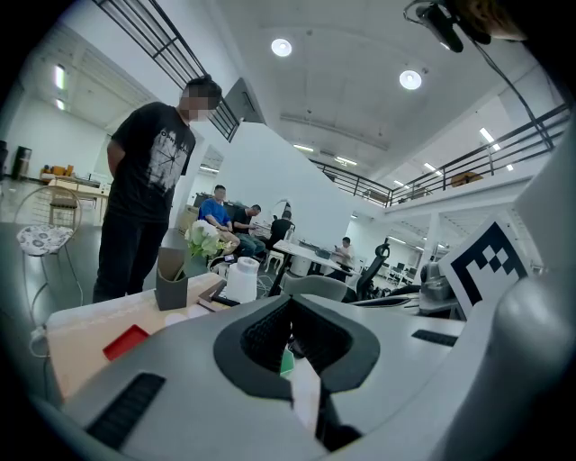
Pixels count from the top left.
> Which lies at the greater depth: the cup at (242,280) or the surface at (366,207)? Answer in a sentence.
In terms of distance to the camera, between the cup at (242,280) and the surface at (366,207) the larger belongs to the surface at (366,207).
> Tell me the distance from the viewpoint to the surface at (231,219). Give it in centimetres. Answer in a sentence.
The surface at (231,219) lies at roughly 241.5 cm from the camera.
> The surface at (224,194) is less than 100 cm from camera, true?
Nope
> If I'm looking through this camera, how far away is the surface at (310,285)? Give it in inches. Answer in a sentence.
The z-distance from the camera to the surface at (310,285) is 29.8 in.
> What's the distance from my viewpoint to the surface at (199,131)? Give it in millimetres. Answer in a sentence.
The z-distance from the camera to the surface at (199,131) is 2344 mm.
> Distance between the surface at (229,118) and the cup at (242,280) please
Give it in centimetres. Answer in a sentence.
The surface at (229,118) and the cup at (242,280) are 462.4 cm apart.
